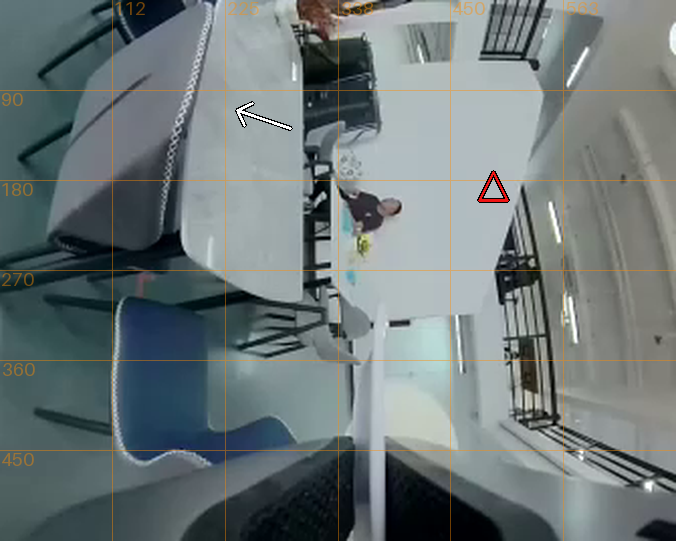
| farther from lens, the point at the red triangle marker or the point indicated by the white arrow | The point at the red triangle marker |
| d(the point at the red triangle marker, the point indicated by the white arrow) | 12.3 ft |
